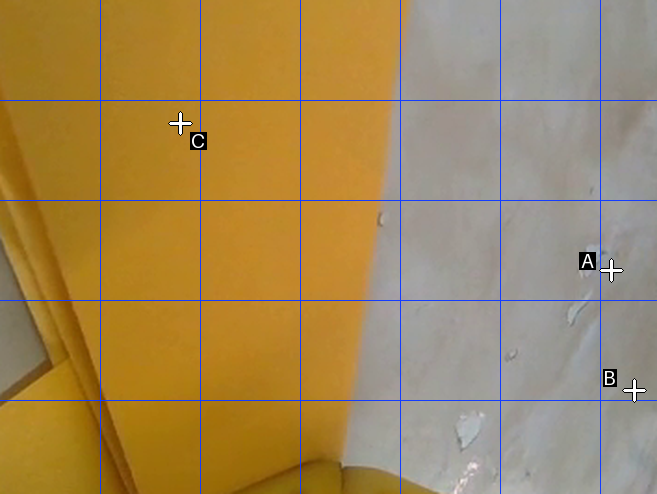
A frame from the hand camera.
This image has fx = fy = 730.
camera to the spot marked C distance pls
0.067 metres
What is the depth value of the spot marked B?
0.178 metres
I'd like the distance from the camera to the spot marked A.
0.156 metres
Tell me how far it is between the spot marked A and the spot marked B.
0.040 metres
